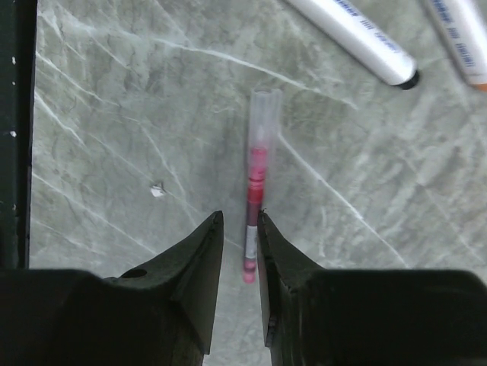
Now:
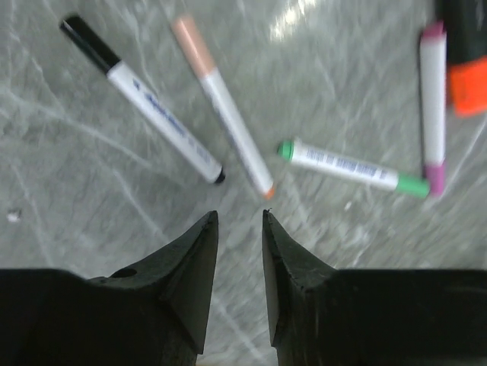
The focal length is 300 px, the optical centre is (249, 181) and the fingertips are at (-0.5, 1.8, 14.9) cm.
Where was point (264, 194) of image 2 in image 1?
[484, 85]
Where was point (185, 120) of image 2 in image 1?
out of view
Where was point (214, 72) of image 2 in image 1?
out of view
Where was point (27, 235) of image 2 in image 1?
[175, 210]
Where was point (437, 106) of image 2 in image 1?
out of view
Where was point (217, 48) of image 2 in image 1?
out of view
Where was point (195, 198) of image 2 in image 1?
[370, 121]
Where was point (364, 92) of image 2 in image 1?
out of view
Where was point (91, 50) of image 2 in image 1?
out of view
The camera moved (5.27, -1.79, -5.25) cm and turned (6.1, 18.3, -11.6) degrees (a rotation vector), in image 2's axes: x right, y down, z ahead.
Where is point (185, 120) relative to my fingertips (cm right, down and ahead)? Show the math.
Same point in image 1: out of view, so can't triangulate
Depth by eye ≈ 18.8 cm
Right of the camera = (x - centre x) · depth / focal length = (185 - 249) · 18.8 / 300 = -4.0 cm
Down from the camera = (y - centre y) · depth / focal length = (120 - 181) · 18.8 / 300 = -3.8 cm
From the fingertips = (right, down, depth) - fingertips = (-4.0, -3.8, 18.8) - (-0.5, 1.8, 14.9) = (-3.5, -5.6, 3.9) cm
If I closed now, would that point be between the fingertips? no
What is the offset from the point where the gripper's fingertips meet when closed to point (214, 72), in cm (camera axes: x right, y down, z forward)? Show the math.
Same point in image 1: out of view, so can't triangulate
Depth by eye ≈ 16.7 cm
Right of the camera = (x - centre x) · depth / focal length = (214 - 249) · 16.7 / 300 = -1.9 cm
Down from the camera = (y - centre y) · depth / focal length = (72 - 181) · 16.7 / 300 = -6.1 cm
From the fingertips = (right, down, depth) - fingertips = (-1.9, -6.1, 16.7) - (-0.5, 1.8, 14.9) = (-1.4, -7.9, 1.8) cm
If I closed now, would that point be between the fingertips? no
